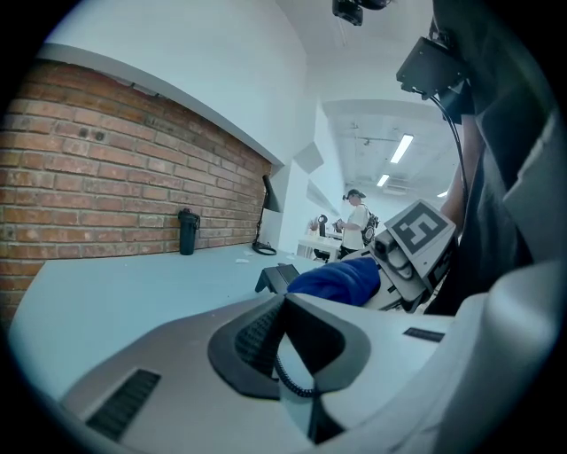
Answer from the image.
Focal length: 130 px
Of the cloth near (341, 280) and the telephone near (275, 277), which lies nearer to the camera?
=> The cloth is closest.
